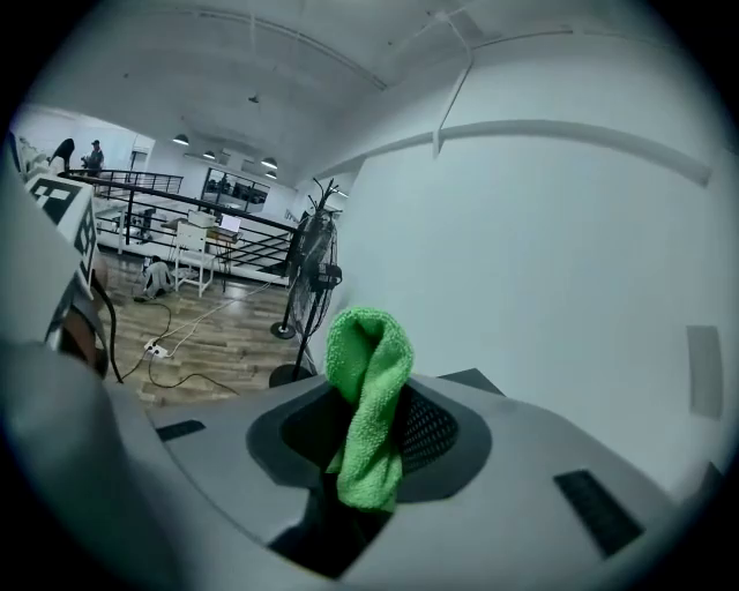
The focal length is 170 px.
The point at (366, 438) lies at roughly 7.5 cm from the camera.
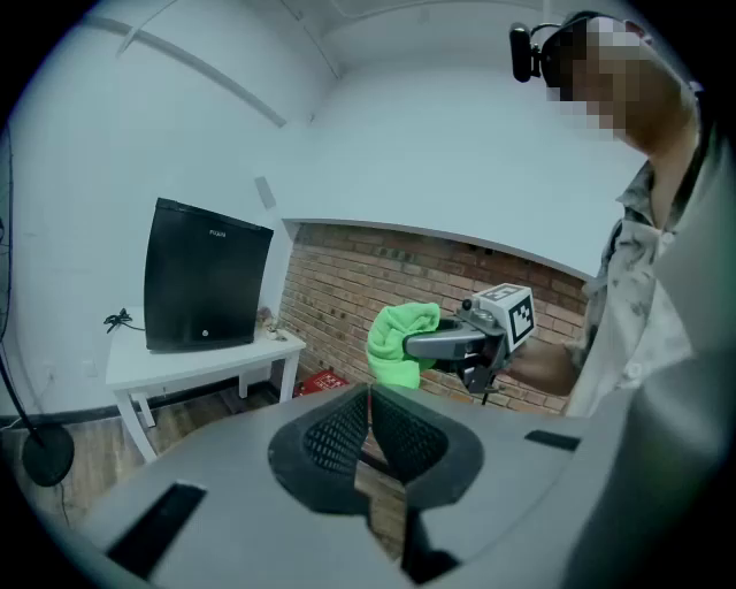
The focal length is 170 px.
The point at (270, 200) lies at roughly 105.2 cm from the camera.
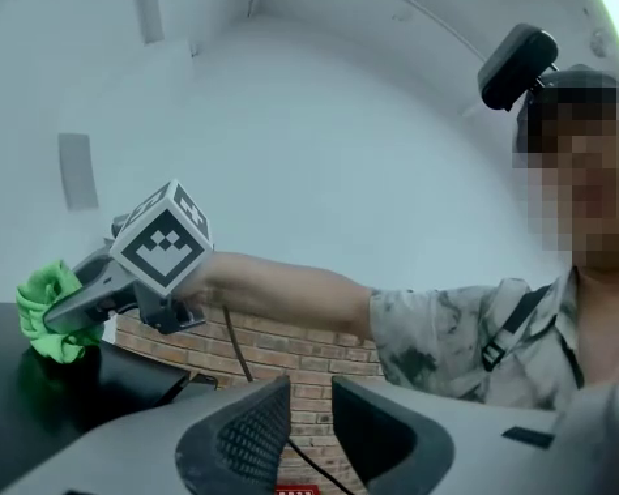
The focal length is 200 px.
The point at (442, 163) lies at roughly 96.7 cm from the camera.
